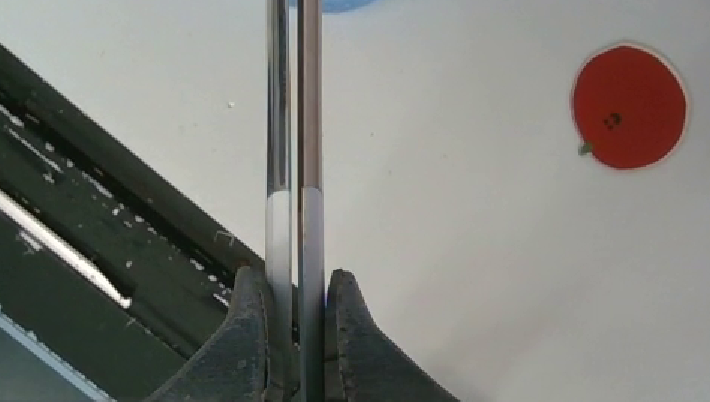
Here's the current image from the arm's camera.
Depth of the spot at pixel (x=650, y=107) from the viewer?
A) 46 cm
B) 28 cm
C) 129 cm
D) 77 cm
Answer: A
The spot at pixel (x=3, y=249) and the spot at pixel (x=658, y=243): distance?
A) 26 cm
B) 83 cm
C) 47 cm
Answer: C
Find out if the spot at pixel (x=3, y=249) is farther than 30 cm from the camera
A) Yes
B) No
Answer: A
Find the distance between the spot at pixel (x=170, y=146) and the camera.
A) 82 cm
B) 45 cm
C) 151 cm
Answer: B
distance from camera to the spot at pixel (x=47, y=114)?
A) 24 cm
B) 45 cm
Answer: B
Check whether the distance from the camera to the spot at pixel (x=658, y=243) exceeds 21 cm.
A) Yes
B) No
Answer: A
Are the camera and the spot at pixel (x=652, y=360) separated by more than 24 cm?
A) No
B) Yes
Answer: B
